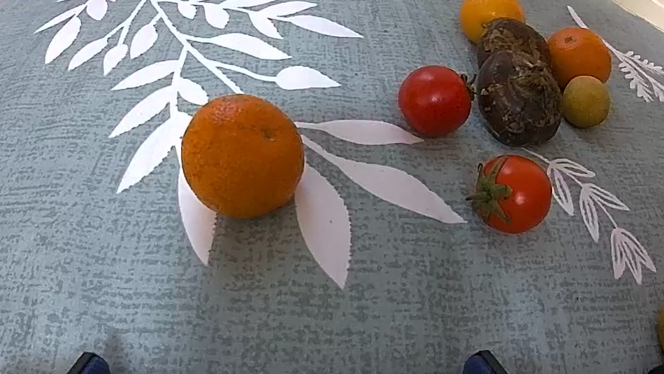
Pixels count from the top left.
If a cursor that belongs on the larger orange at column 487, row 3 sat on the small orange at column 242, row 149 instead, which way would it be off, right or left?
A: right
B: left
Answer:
B: left
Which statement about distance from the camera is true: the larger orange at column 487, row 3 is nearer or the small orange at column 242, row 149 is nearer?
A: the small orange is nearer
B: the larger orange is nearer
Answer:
A: the small orange is nearer
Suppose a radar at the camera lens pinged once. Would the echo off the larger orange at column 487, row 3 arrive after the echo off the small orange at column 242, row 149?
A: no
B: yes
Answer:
B: yes
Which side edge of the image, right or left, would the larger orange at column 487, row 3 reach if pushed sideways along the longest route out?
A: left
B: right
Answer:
A: left
